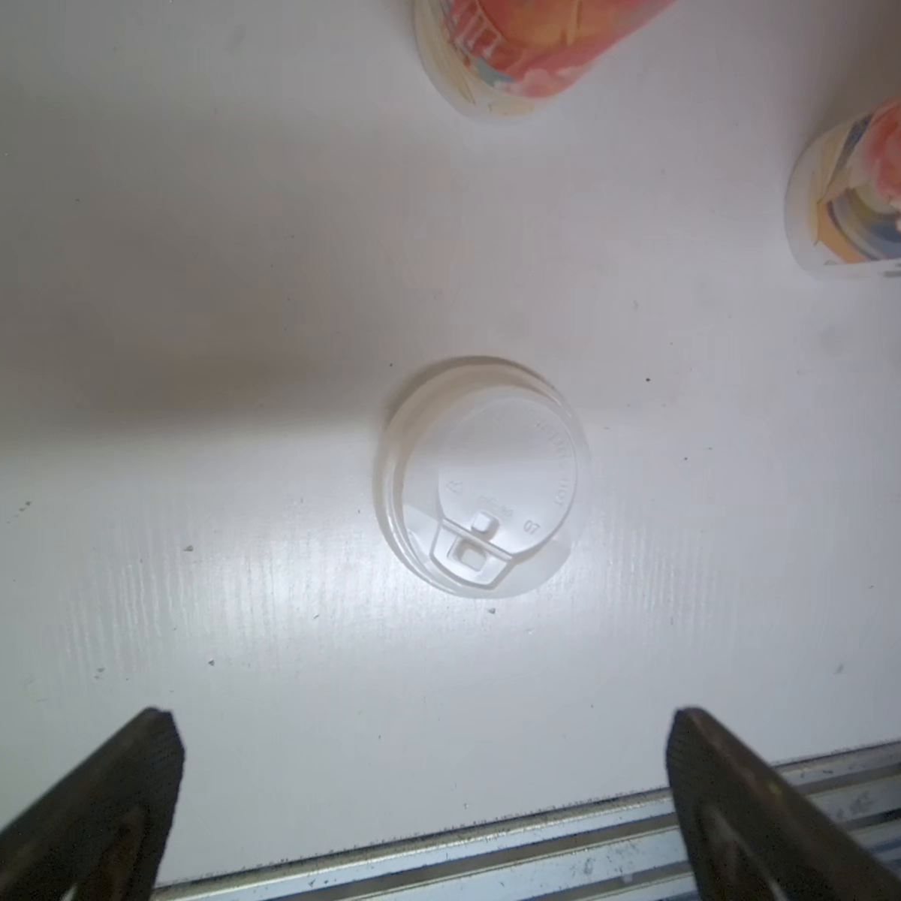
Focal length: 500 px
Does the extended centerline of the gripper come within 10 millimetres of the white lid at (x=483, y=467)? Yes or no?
no
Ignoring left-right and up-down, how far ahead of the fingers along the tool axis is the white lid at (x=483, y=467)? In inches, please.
Roughly 4.1 inches ahead of the tips.
